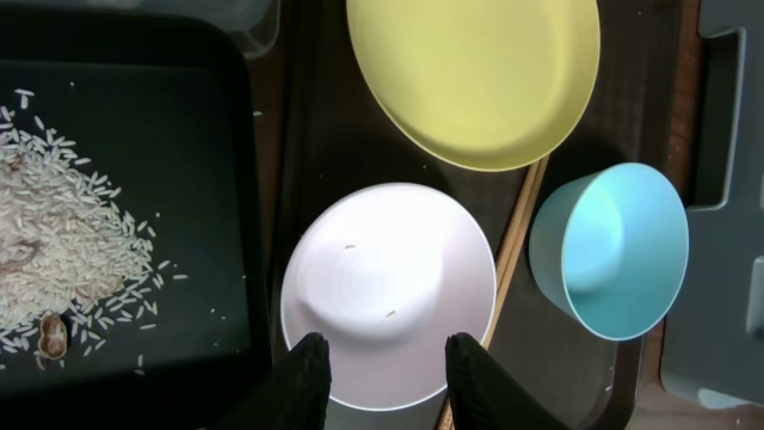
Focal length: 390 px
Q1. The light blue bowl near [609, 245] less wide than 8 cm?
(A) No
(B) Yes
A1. A

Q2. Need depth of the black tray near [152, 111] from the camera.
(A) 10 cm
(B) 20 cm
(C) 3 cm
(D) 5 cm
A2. B

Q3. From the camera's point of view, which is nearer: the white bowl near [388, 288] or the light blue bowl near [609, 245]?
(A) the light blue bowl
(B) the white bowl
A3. B

